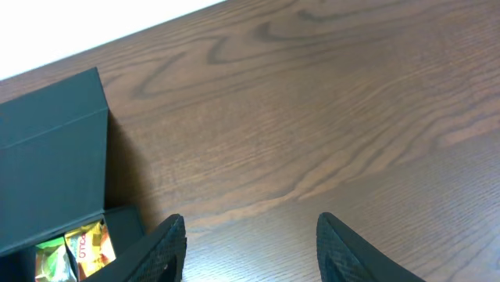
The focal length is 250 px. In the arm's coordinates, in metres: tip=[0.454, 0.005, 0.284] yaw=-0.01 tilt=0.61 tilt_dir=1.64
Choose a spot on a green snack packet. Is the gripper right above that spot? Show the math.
Green snack packet: at (55, 257)
Where the gripper would land: (259, 198)
Offset right in the picture ≈ -0.284 m
Offset up in the picture ≈ -0.083 m
Picture right, in the arm's axes = (cos(yaw), sin(yaw)) = (cos(-0.01), sin(-0.01)) = (1.000, -0.010)
Picture up, in the arm's axes = (-sin(yaw), cos(yaw)) = (0.010, 1.000)
Move = offset right * picture right + offset up * picture up = -0.284 * (1.000, -0.010) + (-0.083) * (0.010, 1.000) = (-0.285, -0.080) m
New position = tip + move = (0.454, 0.005) + (-0.285, -0.080) = (0.169, -0.075) m
Length of the move = sqrt((-0.285)^2 + (-0.080)^2) = 0.296 m
Lined up (within 0.02 m)? 0.296 >= 0.02, so no
